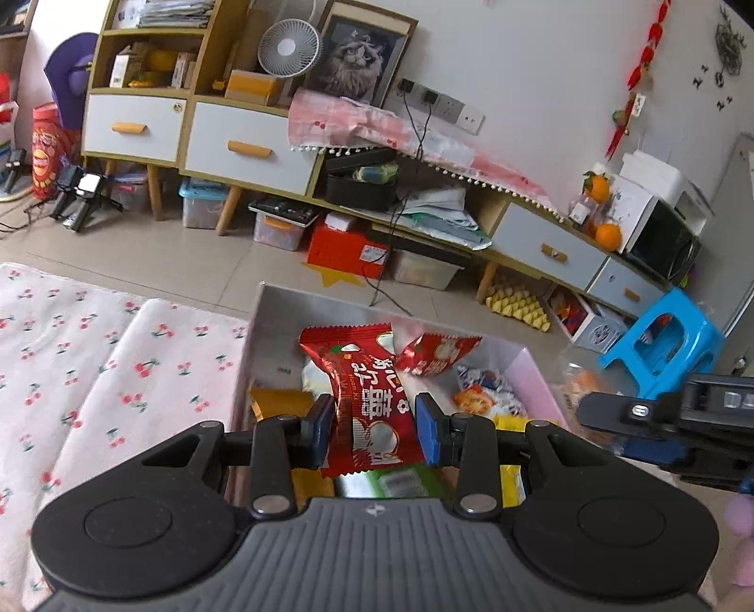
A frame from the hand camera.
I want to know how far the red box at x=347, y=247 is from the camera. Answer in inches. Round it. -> 39 in
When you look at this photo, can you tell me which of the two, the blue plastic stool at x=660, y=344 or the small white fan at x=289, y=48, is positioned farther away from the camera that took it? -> the blue plastic stool
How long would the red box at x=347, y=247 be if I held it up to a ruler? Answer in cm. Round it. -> 23 cm
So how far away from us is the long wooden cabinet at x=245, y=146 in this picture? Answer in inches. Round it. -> 31 in
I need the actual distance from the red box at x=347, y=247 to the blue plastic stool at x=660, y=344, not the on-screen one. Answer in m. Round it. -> 1.42 m
